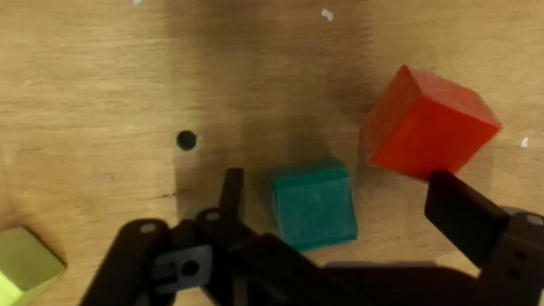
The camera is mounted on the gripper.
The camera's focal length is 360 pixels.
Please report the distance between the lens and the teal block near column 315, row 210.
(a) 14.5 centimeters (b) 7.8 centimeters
(a) 14.5 centimeters
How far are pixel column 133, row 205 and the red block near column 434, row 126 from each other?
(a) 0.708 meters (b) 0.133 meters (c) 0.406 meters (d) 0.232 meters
(b) 0.133 meters
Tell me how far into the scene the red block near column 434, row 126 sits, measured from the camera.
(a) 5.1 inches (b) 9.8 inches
(a) 5.1 inches
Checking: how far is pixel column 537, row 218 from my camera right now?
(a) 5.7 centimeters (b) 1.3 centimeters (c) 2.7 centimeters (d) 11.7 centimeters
(d) 11.7 centimeters
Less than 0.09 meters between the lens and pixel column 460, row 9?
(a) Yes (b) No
(b) No
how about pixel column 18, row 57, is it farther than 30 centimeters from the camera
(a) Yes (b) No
(b) No
